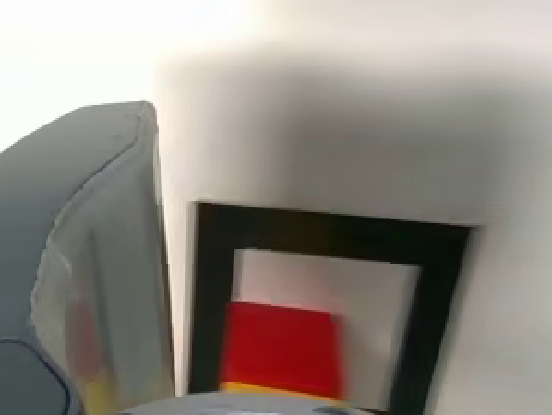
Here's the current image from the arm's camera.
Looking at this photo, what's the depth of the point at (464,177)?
The camera is 24.9 centimetres from the point at (464,177).
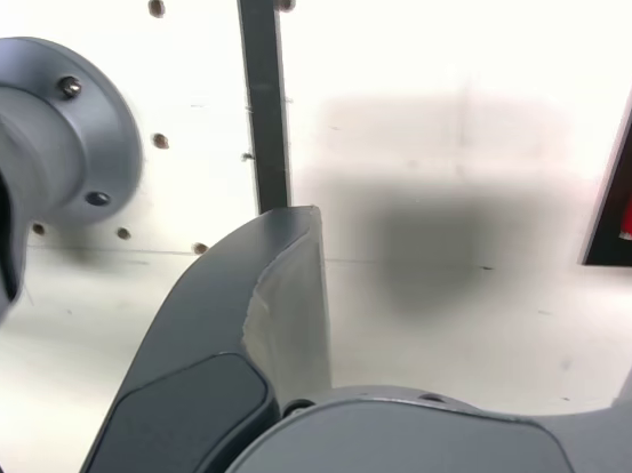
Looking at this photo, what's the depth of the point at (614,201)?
The camera is 23.9 centimetres from the point at (614,201).
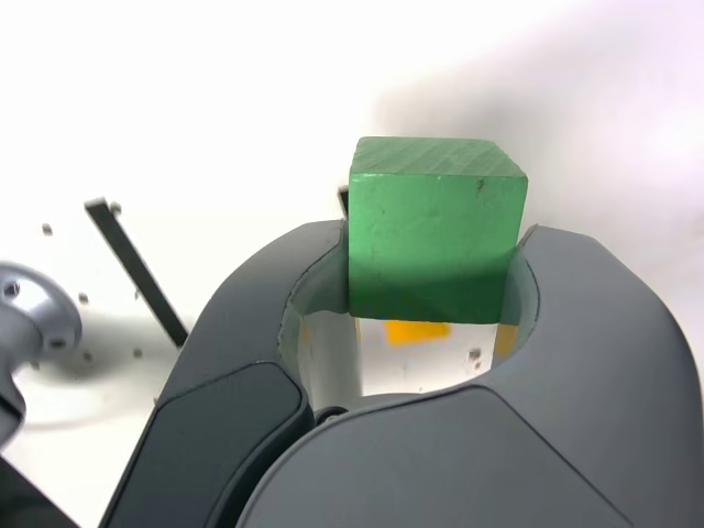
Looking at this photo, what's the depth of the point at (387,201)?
The camera is 9.7 centimetres from the point at (387,201).
